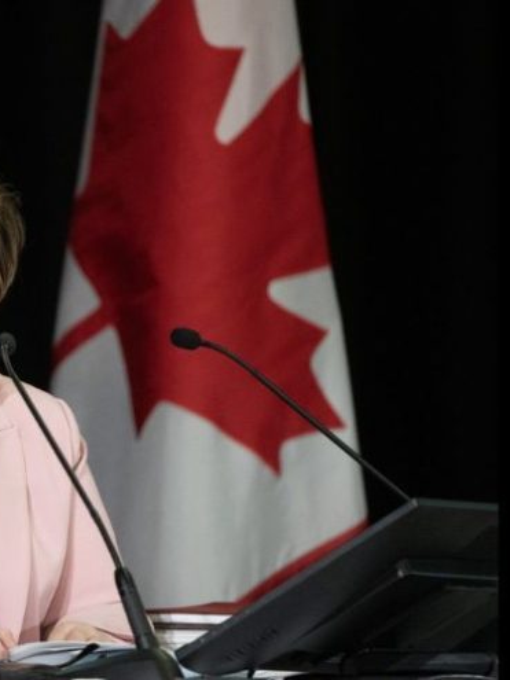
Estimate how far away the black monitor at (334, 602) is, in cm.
590.2
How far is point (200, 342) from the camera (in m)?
6.170
